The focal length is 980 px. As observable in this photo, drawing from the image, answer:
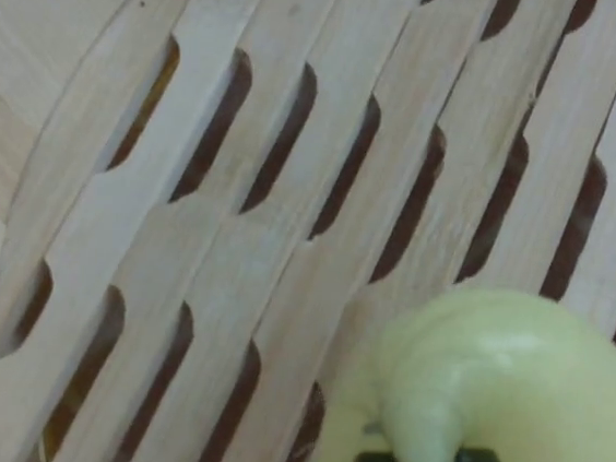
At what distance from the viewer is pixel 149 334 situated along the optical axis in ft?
0.578

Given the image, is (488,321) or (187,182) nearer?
(488,321)

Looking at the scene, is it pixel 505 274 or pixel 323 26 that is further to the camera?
pixel 323 26

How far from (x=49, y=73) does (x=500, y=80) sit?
3.24 inches

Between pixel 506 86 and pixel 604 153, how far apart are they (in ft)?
0.075

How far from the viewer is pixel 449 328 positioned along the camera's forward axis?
0.419 feet

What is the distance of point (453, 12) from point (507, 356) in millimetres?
88

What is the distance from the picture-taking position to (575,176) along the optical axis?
17.1 cm

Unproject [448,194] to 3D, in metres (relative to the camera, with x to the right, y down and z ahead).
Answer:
(0.025, -0.006, 0.175)

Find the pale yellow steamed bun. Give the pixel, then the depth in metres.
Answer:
(549, 388), 0.124 metres

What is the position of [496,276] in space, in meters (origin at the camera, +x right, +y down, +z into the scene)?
(0.032, 0.008, 0.166)

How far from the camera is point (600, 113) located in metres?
0.175

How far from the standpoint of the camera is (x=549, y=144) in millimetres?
175

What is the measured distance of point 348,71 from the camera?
0.190 m

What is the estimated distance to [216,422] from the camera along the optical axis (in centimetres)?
16.7

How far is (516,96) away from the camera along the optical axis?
18.1 cm

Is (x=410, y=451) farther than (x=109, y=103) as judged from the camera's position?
No
